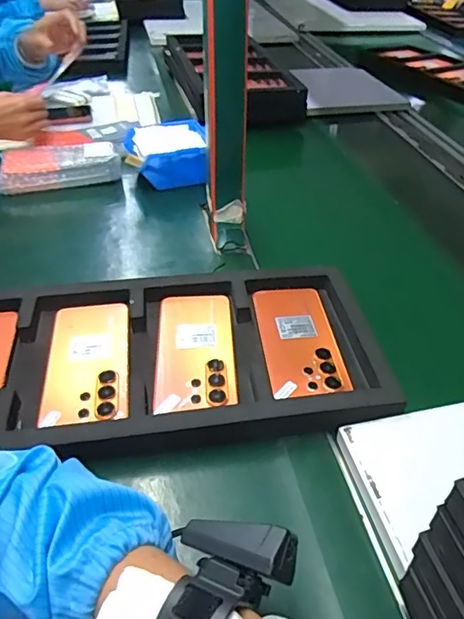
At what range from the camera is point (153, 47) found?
1.526 meters

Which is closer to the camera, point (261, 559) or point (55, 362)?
point (261, 559)

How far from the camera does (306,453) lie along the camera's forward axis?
18.30 inches

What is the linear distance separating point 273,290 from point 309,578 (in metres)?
0.315

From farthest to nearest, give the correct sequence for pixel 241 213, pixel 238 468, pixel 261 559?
pixel 241 213 > pixel 238 468 > pixel 261 559

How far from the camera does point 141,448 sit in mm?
447

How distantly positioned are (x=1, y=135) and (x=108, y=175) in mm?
173

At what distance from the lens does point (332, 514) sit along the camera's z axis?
410mm

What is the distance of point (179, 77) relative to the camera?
1.256 metres

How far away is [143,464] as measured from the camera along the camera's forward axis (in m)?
0.453

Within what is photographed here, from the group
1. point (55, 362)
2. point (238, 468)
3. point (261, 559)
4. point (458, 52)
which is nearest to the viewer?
point (261, 559)

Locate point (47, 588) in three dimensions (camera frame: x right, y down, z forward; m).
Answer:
(-0.102, 0.156, 0.295)

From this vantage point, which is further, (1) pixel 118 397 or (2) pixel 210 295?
(2) pixel 210 295

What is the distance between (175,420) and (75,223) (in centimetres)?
54.4

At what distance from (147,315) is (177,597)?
0.342 meters

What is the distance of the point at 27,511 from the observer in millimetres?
323

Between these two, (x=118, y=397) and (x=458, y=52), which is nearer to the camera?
(x=118, y=397)

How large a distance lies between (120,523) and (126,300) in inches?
11.39

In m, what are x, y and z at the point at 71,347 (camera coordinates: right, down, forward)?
(-0.160, 0.039, 0.536)

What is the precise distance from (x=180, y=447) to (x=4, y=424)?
15.0 cm

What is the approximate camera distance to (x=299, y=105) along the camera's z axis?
1.054 metres

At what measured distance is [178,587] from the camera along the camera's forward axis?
0.289 meters

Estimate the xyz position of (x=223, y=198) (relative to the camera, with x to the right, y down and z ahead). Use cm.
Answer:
(-0.8, -14.5, 68.8)
